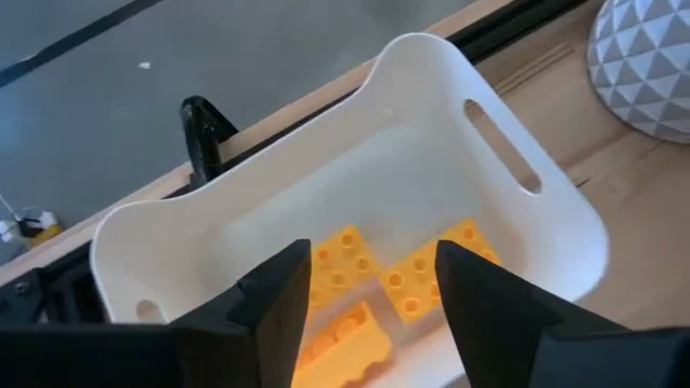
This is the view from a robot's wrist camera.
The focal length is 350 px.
(1) How far is the spot at pixel (22, 47) located from the spot at pixel (306, 30)?
a) 0.56 metres b) 2.17 metres c) 1.10 metres
Solution: c)
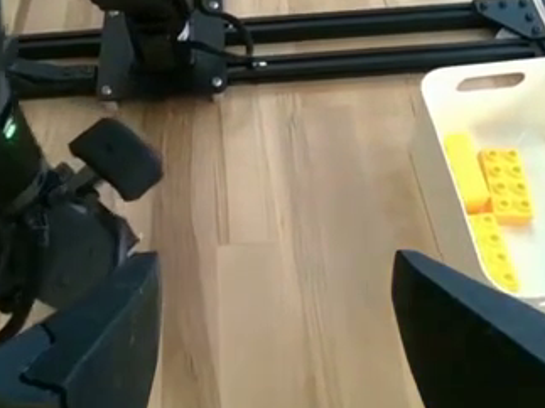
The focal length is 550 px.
(2) How far is the spot at pixel (405, 235) located from the spot at pixel (329, 356)?
a) 0.12 metres b) 0.26 metres
Solution: a)
